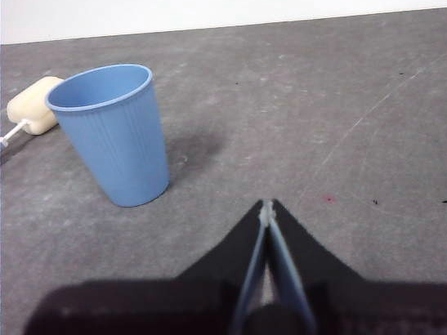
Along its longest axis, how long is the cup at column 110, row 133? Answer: roughly 118 mm
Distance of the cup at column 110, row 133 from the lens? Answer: roughly 251 mm
